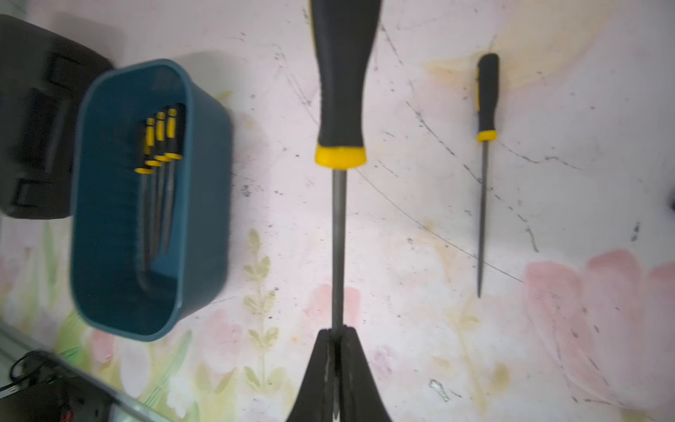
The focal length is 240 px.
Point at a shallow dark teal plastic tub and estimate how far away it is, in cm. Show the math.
Pixel: (132, 305)
Edge pixels: (72, 196), (229, 203)
Size in pixels = sqrt((229 - 72)**2 + (203 - 196)**2) = 157 px
Real size ~ 16.9 cm
Distance from the camera = focal length * real size / size in pixels = 240 * 16.9 / 157 = 25.8 cm
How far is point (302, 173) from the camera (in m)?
0.245
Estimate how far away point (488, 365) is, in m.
0.185
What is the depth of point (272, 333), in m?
0.247
